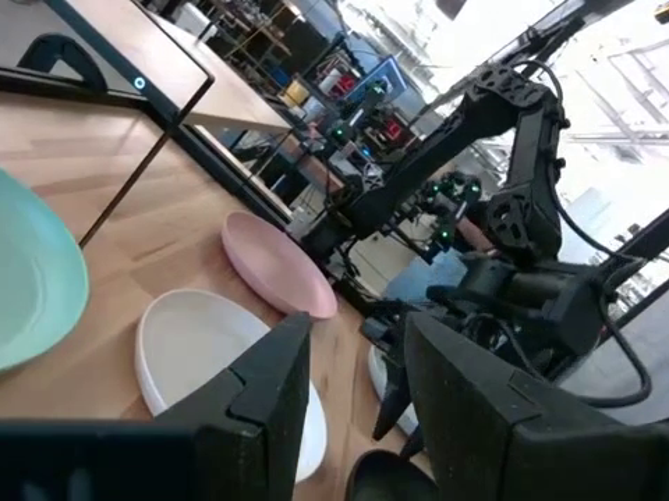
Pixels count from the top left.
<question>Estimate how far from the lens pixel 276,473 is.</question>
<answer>~6.3 centimeters.</answer>
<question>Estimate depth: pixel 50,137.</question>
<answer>~46.6 centimeters.</answer>
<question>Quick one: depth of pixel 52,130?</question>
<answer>~47.5 centimeters.</answer>
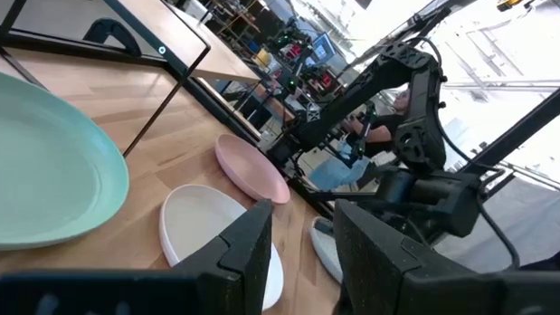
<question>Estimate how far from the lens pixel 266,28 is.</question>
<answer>~408.5 centimeters.</answer>
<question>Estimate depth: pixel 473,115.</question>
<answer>~380.7 centimeters.</answer>
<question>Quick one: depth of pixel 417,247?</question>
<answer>~6.9 centimeters.</answer>
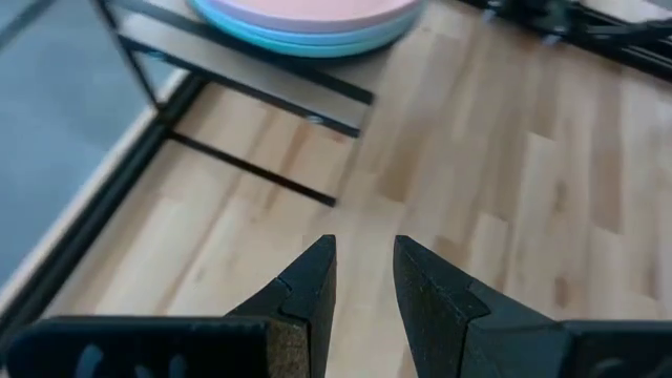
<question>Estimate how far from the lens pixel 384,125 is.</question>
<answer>~43.2 centimeters.</answer>
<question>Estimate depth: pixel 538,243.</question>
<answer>~39.5 centimeters.</answer>
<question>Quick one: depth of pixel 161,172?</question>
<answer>~36.7 centimeters.</answer>
